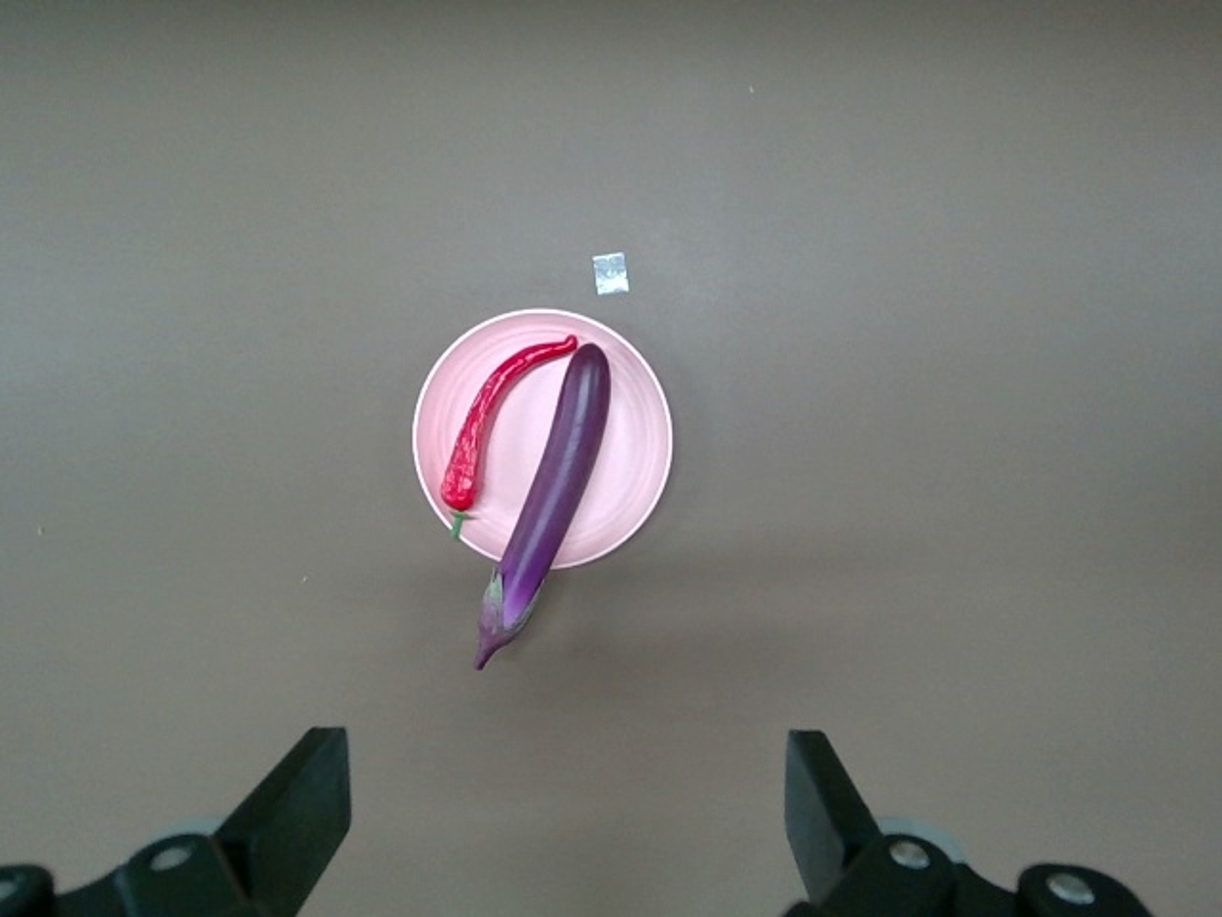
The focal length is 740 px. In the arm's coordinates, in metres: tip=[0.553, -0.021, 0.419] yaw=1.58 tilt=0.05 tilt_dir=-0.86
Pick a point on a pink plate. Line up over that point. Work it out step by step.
Pink plate: at (625, 488)
Where the gripper would land: (626, 481)
Error right in the picture ≈ -0.001 m
Error up in the picture ≈ -0.005 m
Picture right, in the arm's axes = (cos(yaw), sin(yaw)) = (cos(1.58), sin(1.58)) = (-0.009, 1.000)
Picture up, in the arm's axes = (-sin(yaw), cos(yaw)) = (-1.000, -0.009)
Move = error right × picture right + error up × picture up = -0.001 × (-0.009, 1.000) + (-0.005) × (-1.000, -0.009) = (0.005, -0.001) m
Goal = tip + move = (0.553, -0.021) + (0.005, -0.001) = (0.558, -0.022) m
Distance to move = √(0.005² + (-0.001)²) = 0.005 m
Lined up before moving (within 0.02 m)? 0.005 < 0.02, so yes
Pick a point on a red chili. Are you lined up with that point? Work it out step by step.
Red chili: at (461, 482)
Where the gripper would land: (626, 481)
Error right in the picture ≈ -0.125 m
Error up in the picture ≈ 0.004 m
Picture right, in the arm's axes = (cos(yaw), sin(yaw)) = (cos(1.58), sin(1.58)) = (-0.009, 1.000)
Picture up, in the arm's axes = (-sin(yaw), cos(yaw)) = (-1.000, -0.009)
Move = error right × picture right + error up × picture up = -0.125 × (-0.009, 1.000) + 0.004 × (-1.000, -0.009) = (-0.003, -0.125) m
Goal = tip + move = (0.553, -0.021) + (-0.003, -0.125) = (0.550, -0.146) m
Distance to move = √((-0.003)² + (-0.125)²) = 0.125 m
Lined up (within 0.02 m)? 0.125 ≥ 0.02, so no
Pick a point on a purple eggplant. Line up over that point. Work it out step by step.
Purple eggplant: at (583, 405)
Where the gripper would land: (626, 481)
Error right in the picture ≈ -0.030 m
Error up in the picture ≈ 0.060 m
Picture right, in the arm's axes = (cos(yaw), sin(yaw)) = (cos(1.58), sin(1.58)) = (-0.009, 1.000)
Picture up, in the arm's axes = (-sin(yaw), cos(yaw)) = (-1.000, -0.009)
Move = error right × picture right + error up × picture up = -0.030 × (-0.009, 1.000) + 0.060 × (-1.000, -0.009) = (-0.060, -0.031) m
Goal = tip + move = (0.553, -0.021) + (-0.060, -0.031) = (0.493, -0.052) m
Distance to move = √((-0.060)² + (-0.031)²) = 0.068 m
Lined up before moving (within 0.02 m)? 0.068 ≥ 0.02, so no
